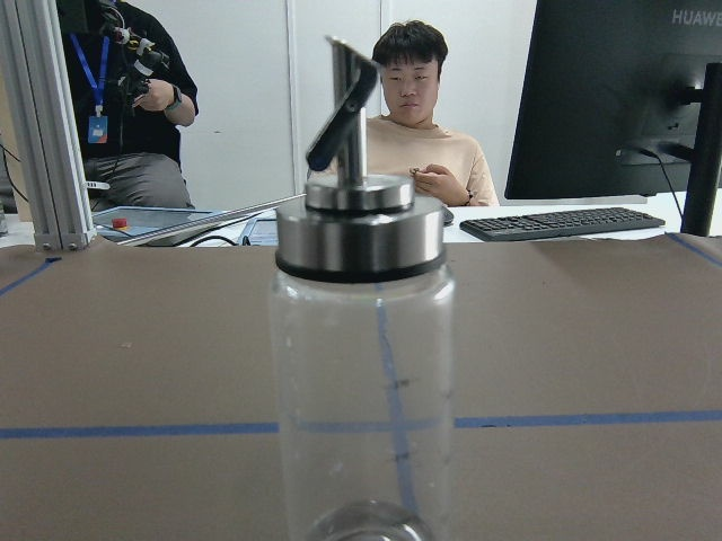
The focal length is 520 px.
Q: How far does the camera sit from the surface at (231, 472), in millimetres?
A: 288 millimetres
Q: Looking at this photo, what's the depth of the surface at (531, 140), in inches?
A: 30.5 inches
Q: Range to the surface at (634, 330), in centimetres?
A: 45.4 centimetres
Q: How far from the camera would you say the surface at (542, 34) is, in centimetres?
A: 71.2 centimetres
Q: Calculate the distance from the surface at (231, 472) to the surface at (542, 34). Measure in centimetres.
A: 68.5 centimetres
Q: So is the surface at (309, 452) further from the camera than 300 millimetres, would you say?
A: no
